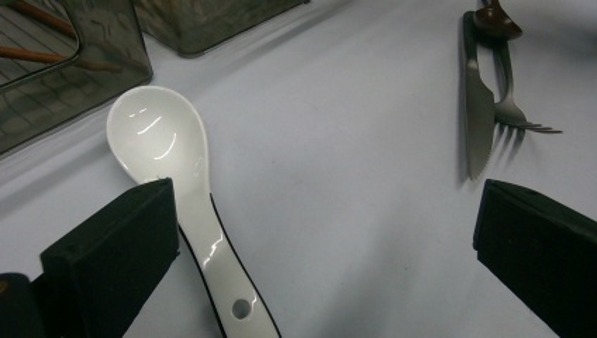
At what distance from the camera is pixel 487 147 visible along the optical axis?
0.178m

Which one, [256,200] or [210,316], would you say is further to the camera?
[256,200]

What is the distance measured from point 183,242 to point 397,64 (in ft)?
0.652

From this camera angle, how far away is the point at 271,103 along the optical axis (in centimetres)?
19.0

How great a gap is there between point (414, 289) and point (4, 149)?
197 mm

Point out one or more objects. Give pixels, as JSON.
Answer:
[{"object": "white ceramic spoon", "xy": [172, 172]}]

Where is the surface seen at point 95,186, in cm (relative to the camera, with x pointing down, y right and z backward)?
(0.8, -9.5, -14.1)

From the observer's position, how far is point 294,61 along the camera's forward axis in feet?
0.725

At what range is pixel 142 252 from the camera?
6.7 centimetres

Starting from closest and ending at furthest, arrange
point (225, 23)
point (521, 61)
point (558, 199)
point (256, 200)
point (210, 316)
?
point (210, 316)
point (256, 200)
point (558, 199)
point (225, 23)
point (521, 61)

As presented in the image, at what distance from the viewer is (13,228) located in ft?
0.410

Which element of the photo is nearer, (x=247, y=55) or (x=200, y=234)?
(x=200, y=234)

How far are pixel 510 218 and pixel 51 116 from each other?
0.195m

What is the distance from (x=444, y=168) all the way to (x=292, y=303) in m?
0.113

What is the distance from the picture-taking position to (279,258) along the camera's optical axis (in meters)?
0.130

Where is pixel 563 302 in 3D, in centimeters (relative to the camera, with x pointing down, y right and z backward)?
(2.7, 5.4, -6.2)

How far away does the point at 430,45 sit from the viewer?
0.258 metres

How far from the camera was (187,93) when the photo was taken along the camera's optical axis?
0.615ft
